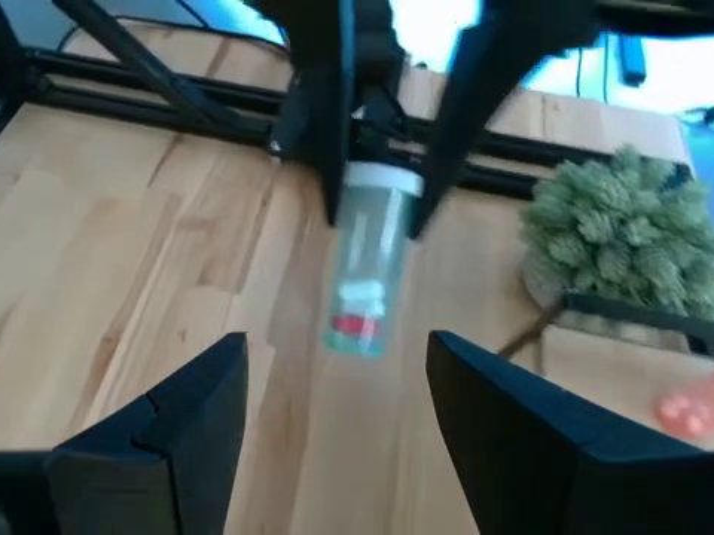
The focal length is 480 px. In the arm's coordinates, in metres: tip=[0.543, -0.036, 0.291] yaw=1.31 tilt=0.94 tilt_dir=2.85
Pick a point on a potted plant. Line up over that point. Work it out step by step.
Potted plant: pixel (625, 242)
Spot straight below the gripper: (294, 510)
Offset right in the picture ~ 0.230 m
Offset up in the picture ~ 0.161 m
Picture right, in the arm's axes = (cos(yaw), sin(yaw)) = (cos(1.31), sin(1.31)) = (0.258, 0.966)
Picture up, in the arm's axes = (-sin(yaw), cos(yaw)) = (-0.966, 0.258)
Move = offset right * picture right + offset up * picture up = 0.230 * (0.258, 0.966) + 0.161 * (-0.966, 0.258) = (-0.096, 0.264) m
New position = tip + move = (0.543, -0.036) + (-0.096, 0.264) = (0.447, 0.228) m
Length of the move = sqrt((-0.096)**2 + 0.264**2) = 0.281 m
Lined up before the move (within 0.02 m)? 0.281 >= 0.02, so no
